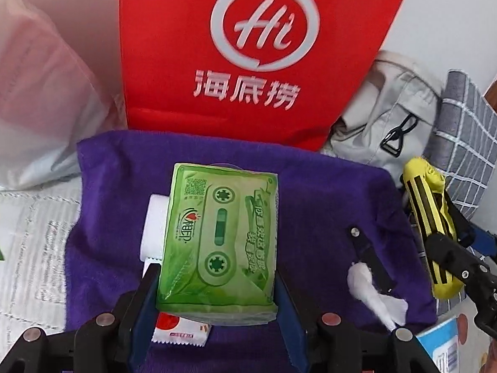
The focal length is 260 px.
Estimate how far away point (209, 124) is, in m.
0.246
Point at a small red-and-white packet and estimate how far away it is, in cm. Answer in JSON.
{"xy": [179, 330], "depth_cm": 16.7}
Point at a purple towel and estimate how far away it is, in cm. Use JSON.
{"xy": [326, 198], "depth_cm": 27.5}
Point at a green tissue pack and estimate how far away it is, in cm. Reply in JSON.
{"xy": [219, 240], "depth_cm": 10.2}
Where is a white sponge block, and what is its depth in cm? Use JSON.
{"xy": [154, 232], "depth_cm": 18.4}
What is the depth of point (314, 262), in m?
0.233
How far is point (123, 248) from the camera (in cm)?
18.4
